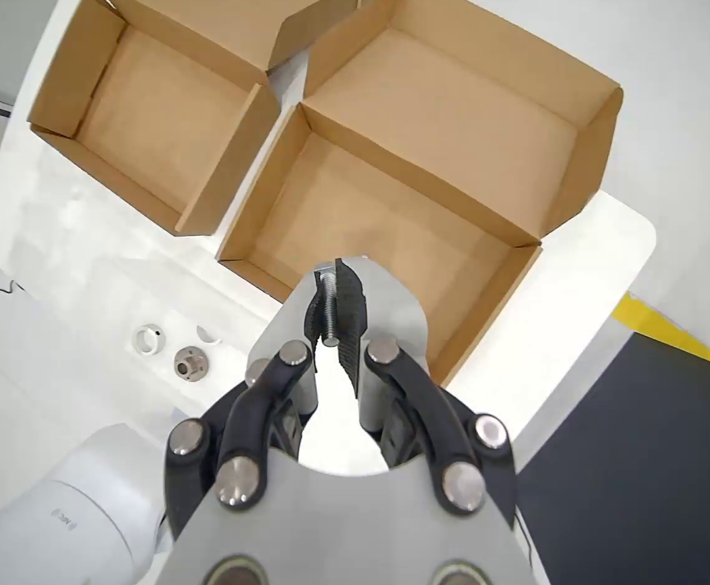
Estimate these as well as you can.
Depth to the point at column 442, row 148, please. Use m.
0.327 meters

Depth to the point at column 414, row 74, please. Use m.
0.367 meters

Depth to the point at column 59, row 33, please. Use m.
0.433 meters

